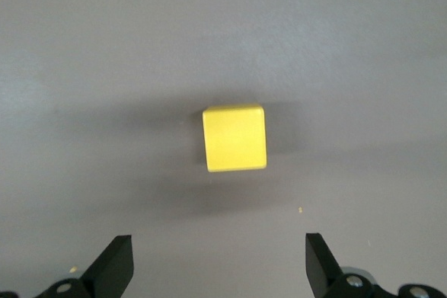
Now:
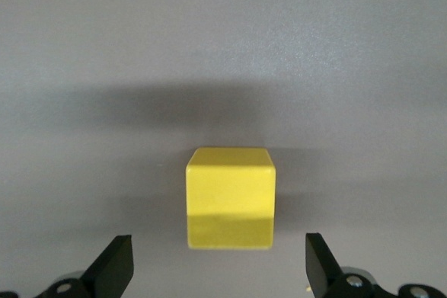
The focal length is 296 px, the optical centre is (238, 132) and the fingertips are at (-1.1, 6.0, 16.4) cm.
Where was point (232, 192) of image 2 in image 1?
[235, 127]
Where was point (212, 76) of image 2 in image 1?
[215, 53]
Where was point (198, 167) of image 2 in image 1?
[210, 112]
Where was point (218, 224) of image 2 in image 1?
[227, 150]
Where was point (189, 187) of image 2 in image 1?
[205, 127]
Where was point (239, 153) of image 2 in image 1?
[238, 105]
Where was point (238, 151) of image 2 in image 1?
[238, 104]
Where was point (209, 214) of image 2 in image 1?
[220, 143]
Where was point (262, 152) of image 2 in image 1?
[254, 104]
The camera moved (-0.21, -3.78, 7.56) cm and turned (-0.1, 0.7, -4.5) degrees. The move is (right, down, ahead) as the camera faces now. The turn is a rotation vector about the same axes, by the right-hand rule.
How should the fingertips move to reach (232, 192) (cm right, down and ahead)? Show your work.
Match in image 1: (235, 127)
Lens distortion: small
Corrected for the turn = (235, 127) rotated by (0.1, -0.7, 4.5) degrees = (232, 126)
Disparity in y = 126 - 192 = -66 px
Pixels from centre = 126 - 132 = -6 px
Depth = (focal length × move down - pixels from centre × move ahead) / disparity = (296 × (-3.78) - (-6) × 7.56) / (-66) = (-1118.88 - (-45.36)) / (-66) = -1073.52 / (-66) = 16.3 cm
Right of the camera = (x - centre x) × depth / focal length = (232 - 238) × 16.3 / 296 = -0.3 cm
Down from the camera = (y - centre y) × depth / focal length = (192 - 132) × 16.3 / 296 = 3.3 cm
From the fingertips = (right, down, depth) - fingertips = (-0.3, 3.3, 16.3) - (-1.1, 6.0, 16.4) = (0.8, -2.7, -0.1) cm
Between the fingers? no
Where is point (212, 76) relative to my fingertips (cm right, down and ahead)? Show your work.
Match in image 1: (215, 53)
Lens distortion: small
Corrected for the turn = (215, 53) rotated by (0.1, -0.7, 4.5) degrees = (218, 51)
Disparity in y = 51 - 76 = -25 px
Pixels from centre = 51 - 132 = -81 px
Depth = (focal length × move down - pixels from centre × move ahead) / disparity = (296 × (-3.78) - (-81) × 7.56) / (-25) = (-1118.88 - (-612.36)) / (-25) = -506.52 / (-25) = 20.3 cm
Right of the camera = (x - centre x) × depth / focal length = (212 - 238) × 20.3 / 296 = -1.8 cm
Down from the camera = (y - centre y) × depth / focal length = (76 - 132) × 20.3 / 296 = -3.8 cm
From the fingertips = (right, down, depth) - fingertips = (-1.8, -3.8, 20.3) - (-1.1, 6.0, 16.4) = (-0.7, -9.8, 3.9) cm
Between the fingers? no
